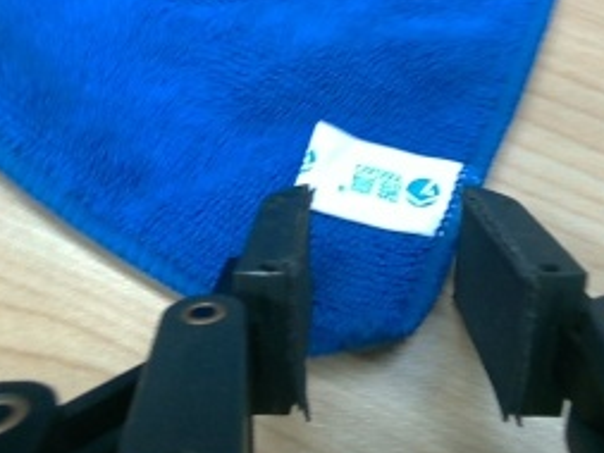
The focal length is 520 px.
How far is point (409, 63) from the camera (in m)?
0.120
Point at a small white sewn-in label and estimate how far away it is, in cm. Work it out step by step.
Pixel: (380, 187)
Edge pixels: (304, 161), (448, 205)
Size in pixels = sqrt((448 - 304)^2 + (205 - 161)^2) = 151 px
True size: about 3.0 cm
Depth = focal length * true size / size in pixels = 520 * 3.0 / 151 = 10.3 cm
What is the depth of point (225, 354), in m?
0.059
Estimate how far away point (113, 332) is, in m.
0.109
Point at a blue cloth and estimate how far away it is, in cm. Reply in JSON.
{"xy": [132, 46], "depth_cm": 12.6}
